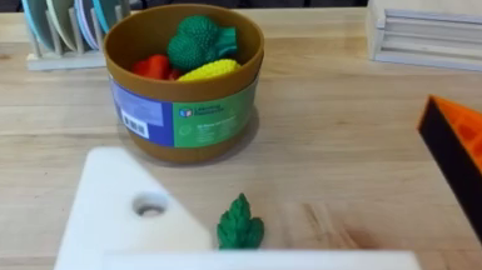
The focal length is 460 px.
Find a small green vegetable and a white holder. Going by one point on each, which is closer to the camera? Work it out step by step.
Small green vegetable: at (241, 230), depth ≈ 32.4 cm
White holder: at (61, 59), depth ≈ 54.2 cm
Depths: 32.4 < 54.2
Closer: small green vegetable
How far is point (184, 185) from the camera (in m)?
0.393
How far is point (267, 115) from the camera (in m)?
0.469
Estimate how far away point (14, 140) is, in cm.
44.5
